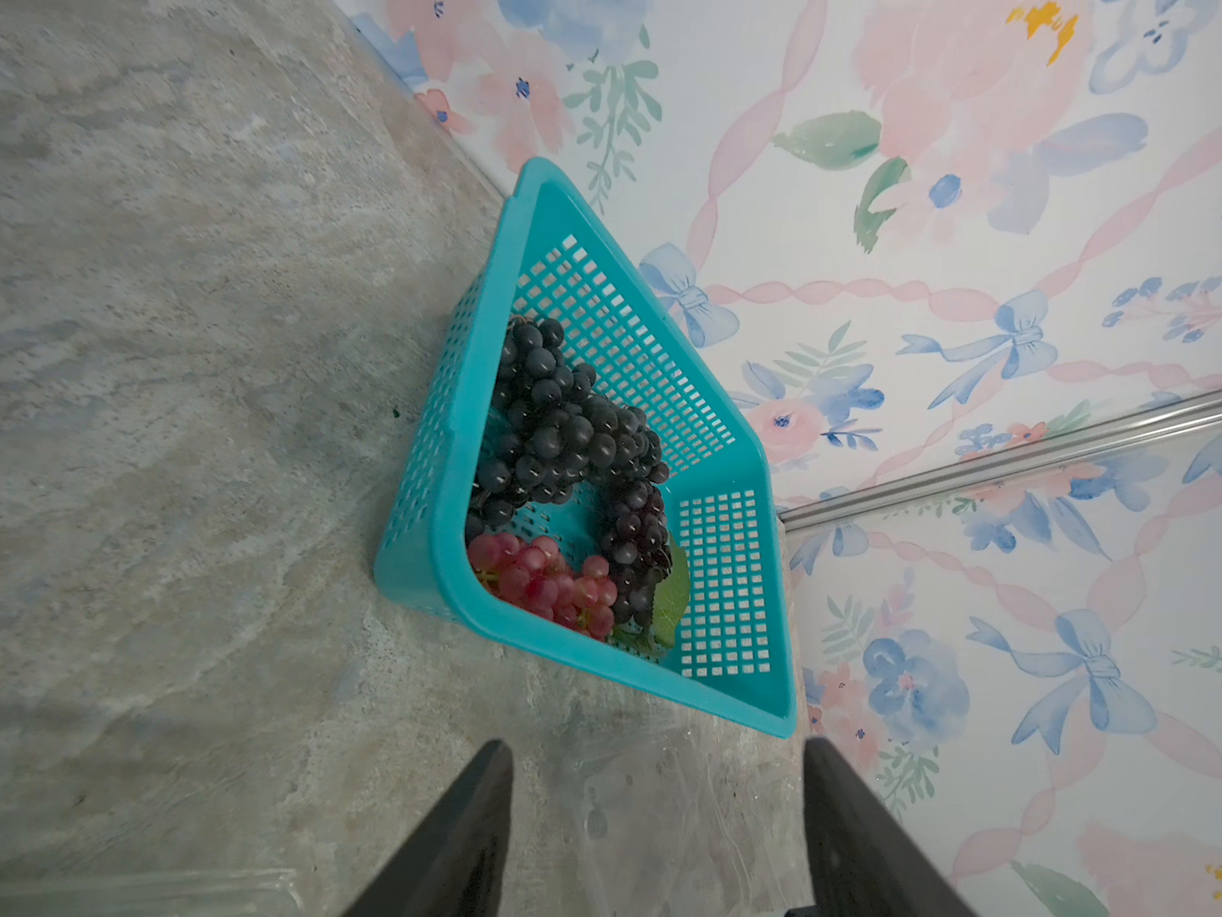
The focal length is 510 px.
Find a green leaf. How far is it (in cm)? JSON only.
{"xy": [832, 141], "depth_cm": 43.5}
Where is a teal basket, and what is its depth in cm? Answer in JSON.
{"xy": [561, 272], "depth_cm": 34.7}
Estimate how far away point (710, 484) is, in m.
0.53
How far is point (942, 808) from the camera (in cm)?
66.5
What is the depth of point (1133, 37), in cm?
38.0
